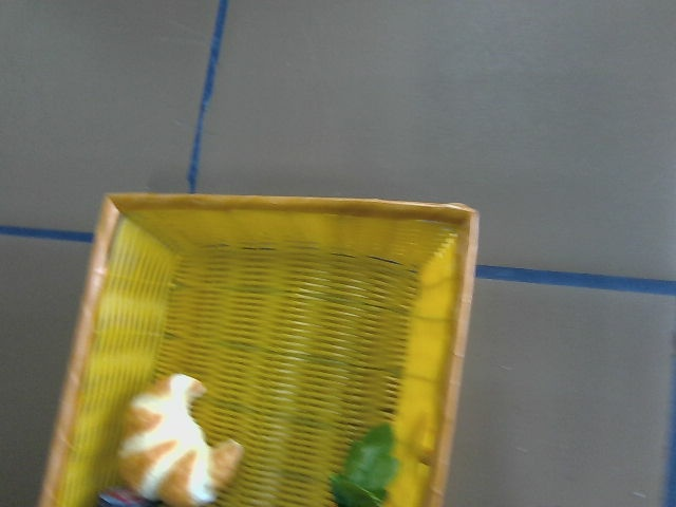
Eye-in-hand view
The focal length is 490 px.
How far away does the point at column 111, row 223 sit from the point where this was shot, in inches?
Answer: Maybe 14.5 inches.
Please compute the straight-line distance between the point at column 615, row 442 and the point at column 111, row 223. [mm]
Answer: 395 millimeters
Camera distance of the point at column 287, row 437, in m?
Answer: 0.375 meters from the camera.
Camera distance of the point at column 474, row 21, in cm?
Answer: Close to 40.3 centimeters.
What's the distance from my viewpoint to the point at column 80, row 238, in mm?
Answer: About 461 millimeters from the camera.
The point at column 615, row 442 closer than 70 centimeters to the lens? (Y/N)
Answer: Y
